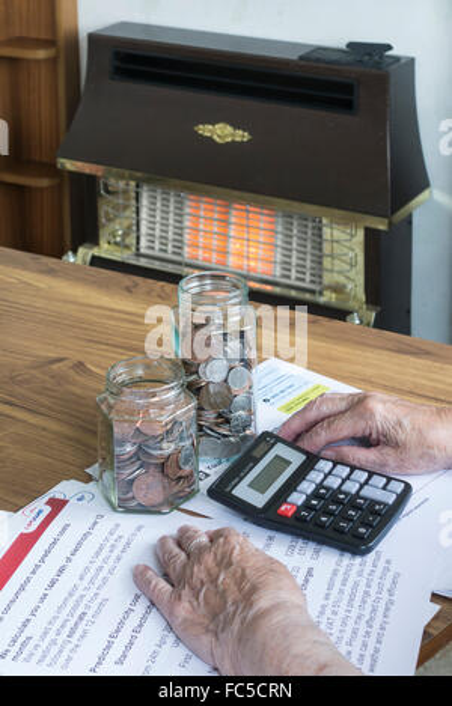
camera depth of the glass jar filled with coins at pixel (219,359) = 121 centimetres
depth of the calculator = 116 centimetres
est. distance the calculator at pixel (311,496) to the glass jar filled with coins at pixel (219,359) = 14 centimetres
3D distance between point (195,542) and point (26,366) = 32 centimetres
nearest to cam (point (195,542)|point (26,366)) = point (195,542)
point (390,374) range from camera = 134 centimetres
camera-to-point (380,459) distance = 120 centimetres
